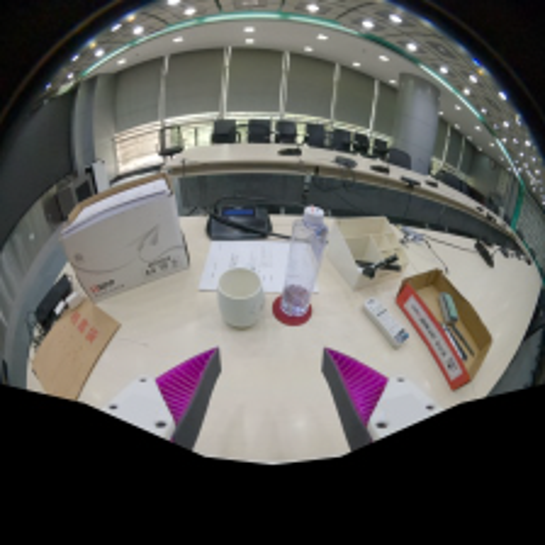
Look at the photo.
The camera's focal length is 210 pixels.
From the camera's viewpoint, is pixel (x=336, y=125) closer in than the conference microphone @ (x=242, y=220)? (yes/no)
No.
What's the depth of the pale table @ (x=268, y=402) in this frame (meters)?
0.317 meters, roughly.
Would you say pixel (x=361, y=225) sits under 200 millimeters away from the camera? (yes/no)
No.
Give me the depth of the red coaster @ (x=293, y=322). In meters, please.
It's roughly 0.448 meters from the lens.
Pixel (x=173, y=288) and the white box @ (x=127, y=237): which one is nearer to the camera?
The closer one is the white box @ (x=127, y=237).
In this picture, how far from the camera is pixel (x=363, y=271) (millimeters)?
478 millimeters.
